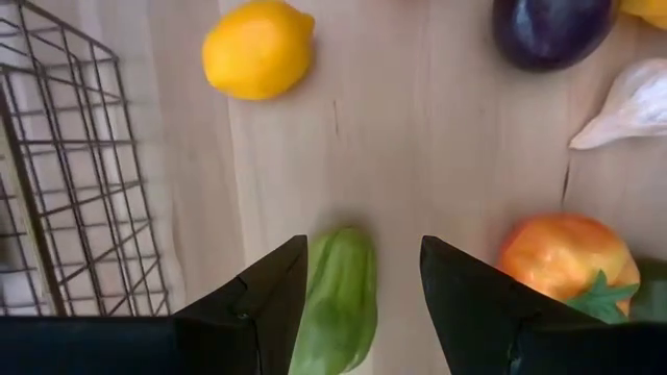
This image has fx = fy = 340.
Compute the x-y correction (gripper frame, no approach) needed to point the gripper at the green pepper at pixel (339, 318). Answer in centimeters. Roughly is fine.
1 centimeter to the left, 9 centimeters down
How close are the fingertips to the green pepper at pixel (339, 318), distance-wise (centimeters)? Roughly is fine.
12 centimeters
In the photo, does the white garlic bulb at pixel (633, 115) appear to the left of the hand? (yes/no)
no
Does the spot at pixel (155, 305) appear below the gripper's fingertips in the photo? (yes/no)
yes
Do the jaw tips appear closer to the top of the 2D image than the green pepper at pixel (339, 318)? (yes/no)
yes
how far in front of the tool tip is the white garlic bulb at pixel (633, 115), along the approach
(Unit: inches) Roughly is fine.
4 inches
